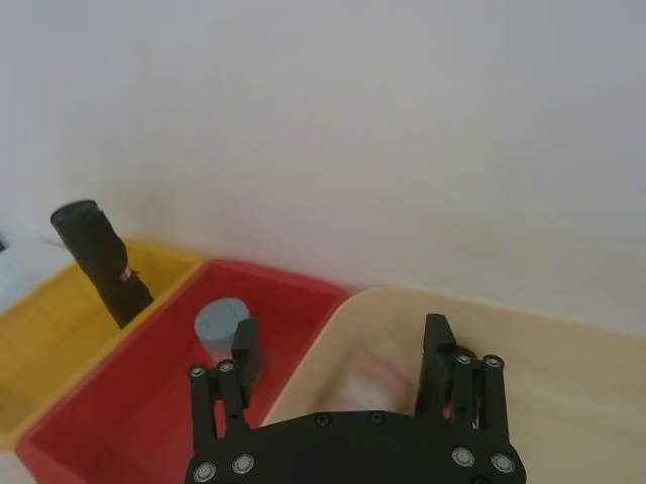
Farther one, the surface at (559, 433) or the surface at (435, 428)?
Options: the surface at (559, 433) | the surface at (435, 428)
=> the surface at (559, 433)
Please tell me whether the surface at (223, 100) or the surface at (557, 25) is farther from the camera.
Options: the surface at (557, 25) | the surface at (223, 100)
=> the surface at (223, 100)
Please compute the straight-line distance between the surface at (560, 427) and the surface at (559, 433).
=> 0.2 inches
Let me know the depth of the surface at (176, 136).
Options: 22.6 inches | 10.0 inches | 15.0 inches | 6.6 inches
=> 15.0 inches
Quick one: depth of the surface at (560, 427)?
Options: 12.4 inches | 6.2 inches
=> 12.4 inches
